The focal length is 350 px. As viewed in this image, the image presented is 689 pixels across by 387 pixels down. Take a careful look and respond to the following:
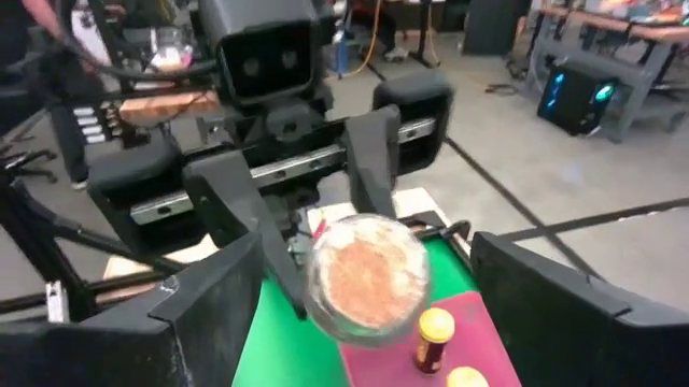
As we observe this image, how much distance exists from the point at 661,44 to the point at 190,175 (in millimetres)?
3561

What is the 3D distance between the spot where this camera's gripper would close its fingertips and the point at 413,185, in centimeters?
242.1

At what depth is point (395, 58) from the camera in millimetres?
4812

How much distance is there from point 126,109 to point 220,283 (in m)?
1.702

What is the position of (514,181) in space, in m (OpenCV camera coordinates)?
(1.224, -0.078, 2.495)

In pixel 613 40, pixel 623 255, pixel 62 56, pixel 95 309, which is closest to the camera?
pixel 95 309

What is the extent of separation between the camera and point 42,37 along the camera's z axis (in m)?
1.365

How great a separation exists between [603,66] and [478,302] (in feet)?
10.666

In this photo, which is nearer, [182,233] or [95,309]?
[182,233]

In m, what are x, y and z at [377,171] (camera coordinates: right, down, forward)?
(0.016, -0.010, 0.164)

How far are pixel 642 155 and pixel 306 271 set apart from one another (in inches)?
141.84

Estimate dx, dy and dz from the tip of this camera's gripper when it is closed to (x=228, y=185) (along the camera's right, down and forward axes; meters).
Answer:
(-0.060, -0.021, 0.043)

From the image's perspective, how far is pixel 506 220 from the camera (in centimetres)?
214.9

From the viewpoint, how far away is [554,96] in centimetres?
319.1

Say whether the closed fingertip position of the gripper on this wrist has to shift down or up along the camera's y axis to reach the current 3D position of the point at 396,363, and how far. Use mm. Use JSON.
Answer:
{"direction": "down", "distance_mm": 259}

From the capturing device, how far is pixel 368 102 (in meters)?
3.733

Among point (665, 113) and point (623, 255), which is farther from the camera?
point (665, 113)

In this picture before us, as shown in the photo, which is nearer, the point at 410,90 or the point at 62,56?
the point at 410,90

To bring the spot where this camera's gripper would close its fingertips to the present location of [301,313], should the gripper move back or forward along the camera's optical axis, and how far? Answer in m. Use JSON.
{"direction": "forward", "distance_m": 0.026}

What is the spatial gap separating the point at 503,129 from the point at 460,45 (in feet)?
8.612

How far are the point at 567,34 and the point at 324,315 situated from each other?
4.320 metres

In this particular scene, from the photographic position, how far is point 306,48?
0.164 metres

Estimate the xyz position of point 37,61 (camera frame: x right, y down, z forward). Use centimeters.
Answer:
(-116.2, -49.7, 132.5)

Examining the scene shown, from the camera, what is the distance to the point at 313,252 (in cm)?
10.2

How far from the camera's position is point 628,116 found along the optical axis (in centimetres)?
284.7

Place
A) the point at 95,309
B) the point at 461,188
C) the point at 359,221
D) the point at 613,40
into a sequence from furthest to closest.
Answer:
the point at 613,40 > the point at 461,188 > the point at 95,309 > the point at 359,221

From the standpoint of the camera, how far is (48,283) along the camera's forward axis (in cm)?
58.2
